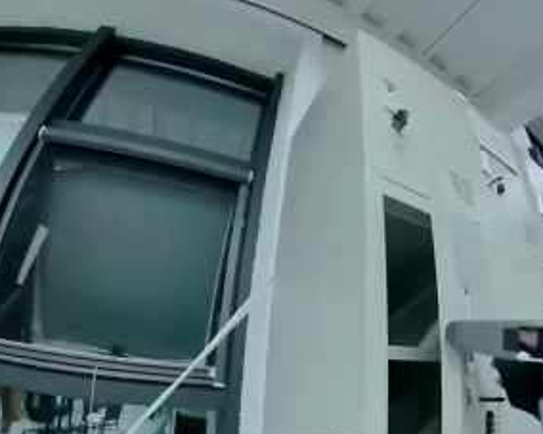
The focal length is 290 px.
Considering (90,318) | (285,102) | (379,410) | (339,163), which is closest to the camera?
(379,410)

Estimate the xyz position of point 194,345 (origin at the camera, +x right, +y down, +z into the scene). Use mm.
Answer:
(-309, 467, 1024)

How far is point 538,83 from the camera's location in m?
1.261

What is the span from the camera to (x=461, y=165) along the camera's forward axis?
541 mm

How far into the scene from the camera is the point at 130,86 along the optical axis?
60.01 inches

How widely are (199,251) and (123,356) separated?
0.502 meters

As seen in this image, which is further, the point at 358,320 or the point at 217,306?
the point at 217,306

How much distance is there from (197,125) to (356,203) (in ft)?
4.258

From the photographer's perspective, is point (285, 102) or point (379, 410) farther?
point (285, 102)

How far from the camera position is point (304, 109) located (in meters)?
1.115

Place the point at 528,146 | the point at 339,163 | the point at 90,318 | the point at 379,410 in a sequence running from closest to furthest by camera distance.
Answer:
1. the point at 379,410
2. the point at 339,163
3. the point at 90,318
4. the point at 528,146

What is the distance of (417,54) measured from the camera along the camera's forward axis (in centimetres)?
160.6

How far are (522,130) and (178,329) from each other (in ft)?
11.129

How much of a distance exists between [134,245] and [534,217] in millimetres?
1357

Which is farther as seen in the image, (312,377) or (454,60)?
(454,60)

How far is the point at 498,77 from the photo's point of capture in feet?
5.076

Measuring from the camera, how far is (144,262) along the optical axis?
43.90 inches

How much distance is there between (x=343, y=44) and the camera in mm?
1512

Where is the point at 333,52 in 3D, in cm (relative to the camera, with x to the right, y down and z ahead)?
(28.3, -85.6, 145.4)

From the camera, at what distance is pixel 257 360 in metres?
0.733

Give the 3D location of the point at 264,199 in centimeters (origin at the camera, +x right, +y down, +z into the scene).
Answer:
(-2.6, -6.6, 113.5)

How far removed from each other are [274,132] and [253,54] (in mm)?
512

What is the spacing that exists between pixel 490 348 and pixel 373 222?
22.5cm
